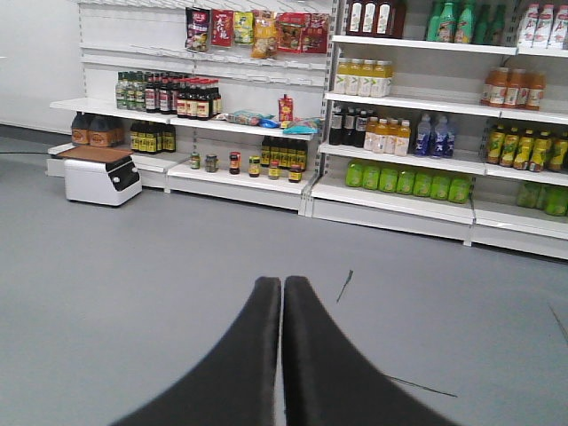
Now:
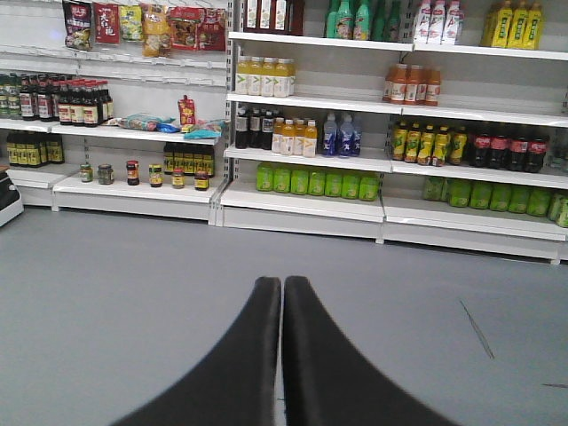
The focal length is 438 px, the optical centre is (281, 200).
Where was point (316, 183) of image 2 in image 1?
[405, 182]
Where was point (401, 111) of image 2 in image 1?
[500, 114]
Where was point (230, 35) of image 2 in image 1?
[333, 38]
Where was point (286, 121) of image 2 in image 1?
[380, 120]
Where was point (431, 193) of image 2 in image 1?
[526, 199]
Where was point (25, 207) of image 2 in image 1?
[143, 187]
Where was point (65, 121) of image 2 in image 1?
[181, 114]
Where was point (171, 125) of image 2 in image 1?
[272, 121]
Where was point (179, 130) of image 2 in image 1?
[279, 125]
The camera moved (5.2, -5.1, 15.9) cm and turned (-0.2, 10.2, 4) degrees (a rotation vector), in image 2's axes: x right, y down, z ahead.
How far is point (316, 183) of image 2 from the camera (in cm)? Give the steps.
Same point in image 1: (405, 182)
Lens distortion: small
Corrected for the turn = (405, 182) rotated by (0.2, -10.2, -4) degrees = (323, 175)
Disparity in y = 175 - 183 = -8 px, too small to triangulate
Estimated depth: about 249.7 cm
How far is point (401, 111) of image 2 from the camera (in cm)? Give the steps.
Same point in image 1: (500, 114)
Lens distortion: small
Corrected for the turn = (500, 114) rotated by (0.2, -10.2, -4) degrees = (404, 107)
Disparity in y = 107 - 111 = -4 px, too small to triangulate
Estimated depth: about 220.9 cm
